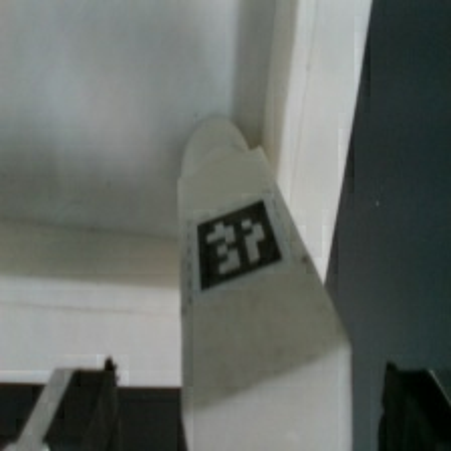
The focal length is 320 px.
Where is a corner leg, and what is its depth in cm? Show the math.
Position in the image: (252, 303)
Edge pixels: (181, 286), (322, 284)
Size in pixels = √((322 - 181)² + (286 - 284)²) = 141 px
Physical size ≈ 3.3 cm
Distance from the camera = focal length × physical size / size in pixels = 320 × 3.3 / 141 = 7.5 cm
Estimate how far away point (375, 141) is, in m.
0.159
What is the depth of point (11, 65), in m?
0.124
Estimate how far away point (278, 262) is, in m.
0.077
